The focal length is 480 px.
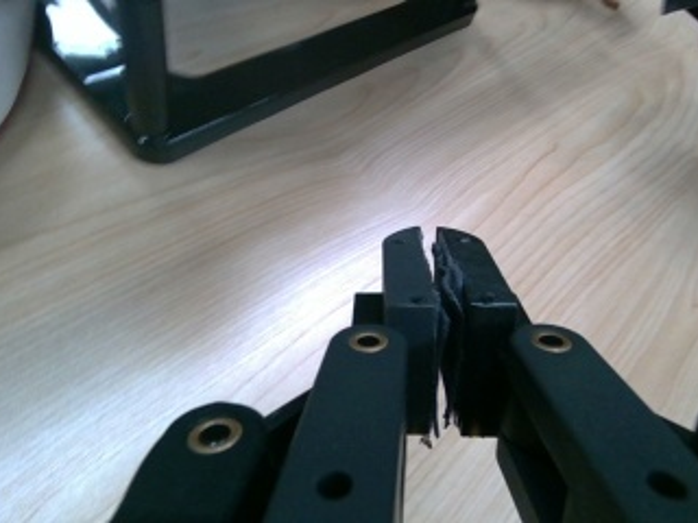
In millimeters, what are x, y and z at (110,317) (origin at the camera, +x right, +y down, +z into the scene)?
(-88, 21, 180)

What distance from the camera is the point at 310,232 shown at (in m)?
0.221

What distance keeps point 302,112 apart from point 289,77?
0.019 m

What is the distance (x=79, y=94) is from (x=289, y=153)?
0.314 feet

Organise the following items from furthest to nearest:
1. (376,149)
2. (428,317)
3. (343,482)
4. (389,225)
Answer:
(376,149) → (389,225) → (428,317) → (343,482)

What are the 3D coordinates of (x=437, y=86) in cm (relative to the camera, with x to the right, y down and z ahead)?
(5.7, -11.2, 29.9)

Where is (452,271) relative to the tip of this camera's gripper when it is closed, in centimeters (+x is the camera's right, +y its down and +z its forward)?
(0.2, 0.0, -2.0)

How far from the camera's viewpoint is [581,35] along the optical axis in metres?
0.386

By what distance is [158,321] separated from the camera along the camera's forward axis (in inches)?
7.23

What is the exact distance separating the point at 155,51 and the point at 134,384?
11.9 centimetres

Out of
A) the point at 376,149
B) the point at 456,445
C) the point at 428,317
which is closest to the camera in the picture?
the point at 428,317

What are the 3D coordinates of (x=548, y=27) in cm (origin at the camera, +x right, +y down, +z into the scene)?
(16.4, -19.3, 37.7)

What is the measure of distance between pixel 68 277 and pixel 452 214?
0.577 ft

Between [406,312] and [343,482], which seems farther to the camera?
[406,312]

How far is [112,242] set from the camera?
0.636 ft

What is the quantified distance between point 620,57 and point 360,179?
0.299 m

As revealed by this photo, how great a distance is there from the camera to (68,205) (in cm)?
19.6

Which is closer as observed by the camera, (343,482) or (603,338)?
(343,482)

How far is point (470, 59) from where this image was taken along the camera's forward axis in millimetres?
323

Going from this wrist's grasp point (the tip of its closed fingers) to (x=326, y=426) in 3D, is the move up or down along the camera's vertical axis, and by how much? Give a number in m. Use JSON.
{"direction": "down", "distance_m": 0.018}

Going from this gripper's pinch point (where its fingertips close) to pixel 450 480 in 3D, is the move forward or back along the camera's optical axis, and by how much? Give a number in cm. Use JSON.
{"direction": "forward", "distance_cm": 7.2}

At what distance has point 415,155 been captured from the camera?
0.864ft

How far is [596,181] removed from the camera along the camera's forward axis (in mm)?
297

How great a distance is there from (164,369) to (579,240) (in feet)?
0.742

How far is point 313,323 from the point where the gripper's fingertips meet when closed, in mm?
98

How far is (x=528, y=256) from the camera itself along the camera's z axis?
0.822 feet
